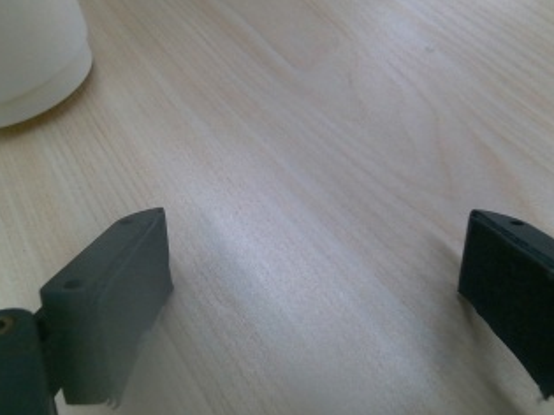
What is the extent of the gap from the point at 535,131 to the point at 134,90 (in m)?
0.14

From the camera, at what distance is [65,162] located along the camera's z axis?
125mm

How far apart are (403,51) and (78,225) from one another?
0.13 m

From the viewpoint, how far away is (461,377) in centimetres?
9.2

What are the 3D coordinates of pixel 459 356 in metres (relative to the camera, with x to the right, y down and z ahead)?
(0.046, 0.037, 0.095)

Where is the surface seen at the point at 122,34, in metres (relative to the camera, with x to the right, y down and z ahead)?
(-0.063, -0.070, 0.155)

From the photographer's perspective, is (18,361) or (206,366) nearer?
(18,361)

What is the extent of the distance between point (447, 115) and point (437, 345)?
79 millimetres

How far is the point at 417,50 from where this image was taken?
0.487 feet

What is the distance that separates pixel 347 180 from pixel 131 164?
7.0 cm

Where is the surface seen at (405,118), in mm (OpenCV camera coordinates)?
(45, -31, 132)

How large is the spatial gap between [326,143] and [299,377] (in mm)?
72

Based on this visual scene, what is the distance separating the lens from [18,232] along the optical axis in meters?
0.11

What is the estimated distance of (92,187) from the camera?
0.395ft

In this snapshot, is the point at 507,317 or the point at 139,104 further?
the point at 139,104

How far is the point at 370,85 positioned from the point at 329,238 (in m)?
0.06

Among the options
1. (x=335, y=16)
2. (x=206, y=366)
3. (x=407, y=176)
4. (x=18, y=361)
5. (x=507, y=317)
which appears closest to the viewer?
(x=18, y=361)

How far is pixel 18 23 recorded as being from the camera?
10.9cm

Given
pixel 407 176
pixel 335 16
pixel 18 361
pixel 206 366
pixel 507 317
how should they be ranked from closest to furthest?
pixel 18 361 → pixel 507 317 → pixel 206 366 → pixel 407 176 → pixel 335 16

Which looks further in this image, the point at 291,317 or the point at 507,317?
the point at 291,317

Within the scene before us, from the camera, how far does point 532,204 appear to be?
115 mm

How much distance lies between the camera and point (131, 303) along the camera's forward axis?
0.07m

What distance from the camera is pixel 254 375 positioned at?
0.09 meters
